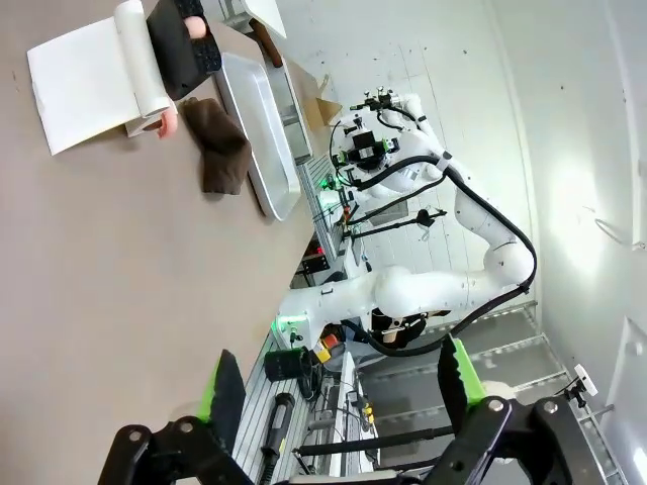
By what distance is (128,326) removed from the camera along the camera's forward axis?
0.972 feet

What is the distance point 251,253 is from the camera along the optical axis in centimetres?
61.2

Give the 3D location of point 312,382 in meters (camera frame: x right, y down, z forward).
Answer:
(-0.057, 0.379, 1.099)

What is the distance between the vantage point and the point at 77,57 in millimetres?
220

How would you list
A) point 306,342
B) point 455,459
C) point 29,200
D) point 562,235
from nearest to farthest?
1. point 455,459
2. point 29,200
3. point 306,342
4. point 562,235

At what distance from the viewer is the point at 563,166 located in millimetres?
2808

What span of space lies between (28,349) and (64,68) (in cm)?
22.6

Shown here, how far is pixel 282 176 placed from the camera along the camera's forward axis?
0.902 meters

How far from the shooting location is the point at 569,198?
2.827m

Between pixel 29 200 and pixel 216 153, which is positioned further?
pixel 216 153

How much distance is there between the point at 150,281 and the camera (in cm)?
34.0

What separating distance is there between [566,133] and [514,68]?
115.5 cm

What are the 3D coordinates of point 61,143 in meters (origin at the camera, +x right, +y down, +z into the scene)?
(-0.223, -0.097, 0.233)

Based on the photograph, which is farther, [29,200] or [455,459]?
[29,200]

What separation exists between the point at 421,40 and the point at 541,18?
1.504 metres

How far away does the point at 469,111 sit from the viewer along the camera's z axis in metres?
3.646

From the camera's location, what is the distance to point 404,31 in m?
3.529

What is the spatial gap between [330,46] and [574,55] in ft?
8.784

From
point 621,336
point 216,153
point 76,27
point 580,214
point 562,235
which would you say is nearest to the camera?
point 76,27

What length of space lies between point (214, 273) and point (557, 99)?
11.019 feet

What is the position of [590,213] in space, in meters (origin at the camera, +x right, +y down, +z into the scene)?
(2.163, -0.398, 2.490)

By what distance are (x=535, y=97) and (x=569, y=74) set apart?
75.6cm

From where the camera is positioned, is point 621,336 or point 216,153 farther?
point 621,336
